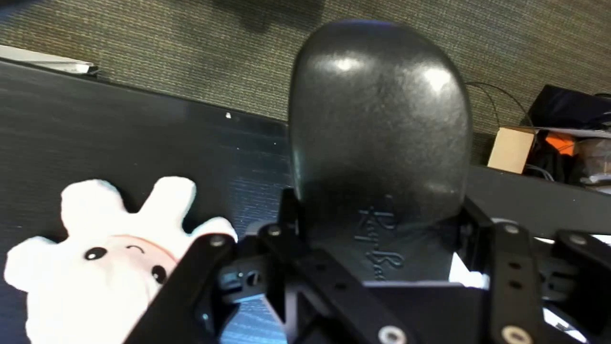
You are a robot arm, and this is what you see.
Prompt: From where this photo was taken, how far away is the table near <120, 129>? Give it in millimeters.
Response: 274 millimeters

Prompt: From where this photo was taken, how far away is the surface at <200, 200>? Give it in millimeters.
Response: 305 millimeters

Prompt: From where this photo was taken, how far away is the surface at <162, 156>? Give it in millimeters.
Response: 287 millimeters

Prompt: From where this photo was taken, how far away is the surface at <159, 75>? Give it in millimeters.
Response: 929 millimeters

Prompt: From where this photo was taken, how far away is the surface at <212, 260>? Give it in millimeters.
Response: 104 millimeters

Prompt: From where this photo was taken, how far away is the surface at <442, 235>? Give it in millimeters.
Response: 150 millimeters

